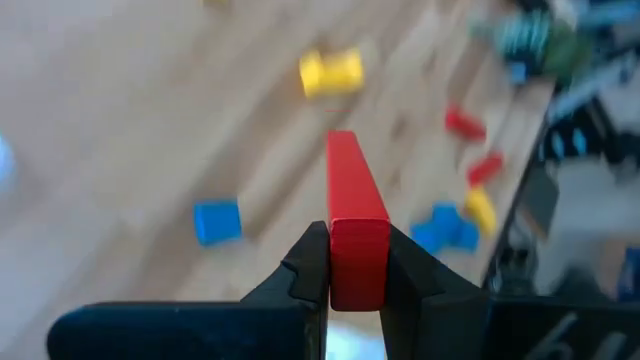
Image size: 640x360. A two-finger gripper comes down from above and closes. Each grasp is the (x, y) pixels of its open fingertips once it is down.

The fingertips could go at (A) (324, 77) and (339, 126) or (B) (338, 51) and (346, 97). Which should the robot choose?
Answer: B

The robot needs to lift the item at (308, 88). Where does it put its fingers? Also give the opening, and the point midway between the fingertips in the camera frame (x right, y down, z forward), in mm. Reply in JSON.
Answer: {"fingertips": [[321, 52], [337, 101]], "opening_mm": 56, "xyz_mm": [9, -118, 359]}

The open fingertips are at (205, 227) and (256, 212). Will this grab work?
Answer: No

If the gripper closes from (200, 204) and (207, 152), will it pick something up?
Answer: No

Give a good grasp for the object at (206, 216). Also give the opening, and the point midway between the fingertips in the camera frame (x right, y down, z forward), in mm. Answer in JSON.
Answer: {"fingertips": [[181, 226], [245, 216]], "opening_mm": 56, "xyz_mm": [-94, 33, 284]}

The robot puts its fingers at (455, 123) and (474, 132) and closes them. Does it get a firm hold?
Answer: No

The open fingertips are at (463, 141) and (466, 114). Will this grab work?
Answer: Yes

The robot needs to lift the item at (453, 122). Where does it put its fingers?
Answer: [[464, 144], [468, 112]]

